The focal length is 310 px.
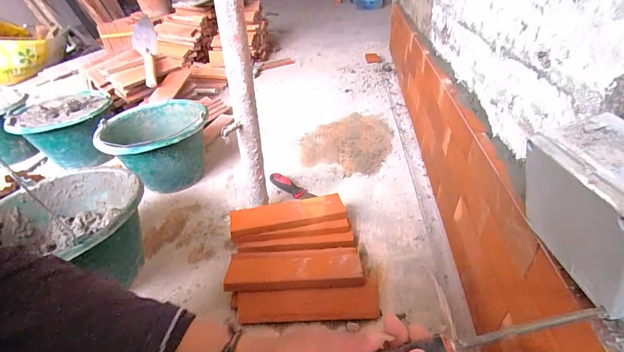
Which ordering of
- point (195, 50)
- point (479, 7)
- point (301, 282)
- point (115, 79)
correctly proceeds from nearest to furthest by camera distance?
point (301, 282)
point (479, 7)
point (115, 79)
point (195, 50)

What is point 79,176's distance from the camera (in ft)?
2.040

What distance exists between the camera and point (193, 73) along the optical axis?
1.480 m

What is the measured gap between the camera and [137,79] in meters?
1.066

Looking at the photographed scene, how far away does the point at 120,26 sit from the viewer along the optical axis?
5.970 ft

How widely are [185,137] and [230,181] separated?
0.578 feet

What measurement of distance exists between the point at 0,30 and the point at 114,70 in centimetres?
158.2

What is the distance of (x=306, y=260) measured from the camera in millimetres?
545

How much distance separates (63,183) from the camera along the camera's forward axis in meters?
0.618

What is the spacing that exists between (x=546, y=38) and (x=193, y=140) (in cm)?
69.2

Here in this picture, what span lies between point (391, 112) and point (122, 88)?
3.087 feet

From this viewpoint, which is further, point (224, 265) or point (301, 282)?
point (224, 265)

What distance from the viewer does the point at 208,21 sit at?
1.687 meters

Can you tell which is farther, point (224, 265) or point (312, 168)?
point (312, 168)

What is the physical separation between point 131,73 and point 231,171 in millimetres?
537

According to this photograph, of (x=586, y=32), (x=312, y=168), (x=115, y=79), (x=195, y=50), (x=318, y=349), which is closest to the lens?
(x=318, y=349)

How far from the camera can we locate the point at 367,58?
5.218 feet

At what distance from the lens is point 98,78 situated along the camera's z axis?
106.6 centimetres

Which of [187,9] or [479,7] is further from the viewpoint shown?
[187,9]

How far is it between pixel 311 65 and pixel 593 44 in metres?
1.389

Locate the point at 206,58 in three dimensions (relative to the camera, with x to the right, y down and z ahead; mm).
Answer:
(-582, -643, 1708)

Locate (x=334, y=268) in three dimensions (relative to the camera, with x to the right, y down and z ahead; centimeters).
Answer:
(3.7, 15.4, 52.2)

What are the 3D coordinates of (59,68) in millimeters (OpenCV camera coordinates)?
(-1478, -629, 1820)
